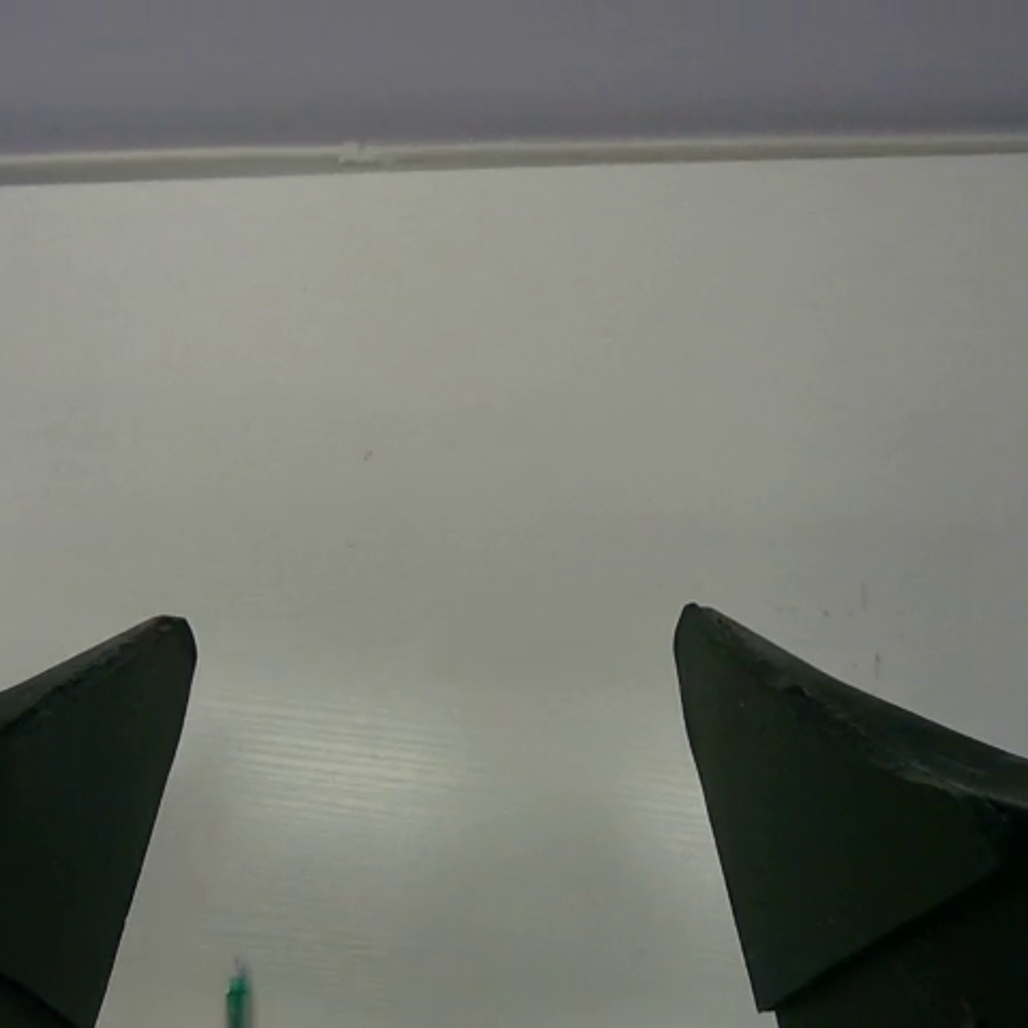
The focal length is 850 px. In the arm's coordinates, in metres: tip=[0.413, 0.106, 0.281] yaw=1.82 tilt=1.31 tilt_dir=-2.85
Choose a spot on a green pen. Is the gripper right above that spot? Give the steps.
Green pen: at (240, 994)
Going straight down, the gripper lands at: (544, 799)
Offset right in the image ≈ -0.134 m
Offset up in the image ≈ -0.077 m
Image right, in the arm's axes = (cos(yaw), sin(yaw)) = (cos(1.82), sin(1.82)) = (-0.247, 0.969)
Image up, in the arm's axes = (-sin(yaw), cos(yaw)) = (-0.969, -0.247)
Move = offset right · image right + offset up · image up = -0.134 · (-0.247, 0.969) + (-0.077) · (-0.969, -0.247) = (0.108, -0.111) m
Target = tip + move = (0.413, 0.106) + (0.108, -0.111) = (0.521, -0.005) m
Distance to move = √(0.108² + (-0.111)²) = 0.155 m
Lined up (within 0.02 m)? 0.155 ≥ 0.02, so no
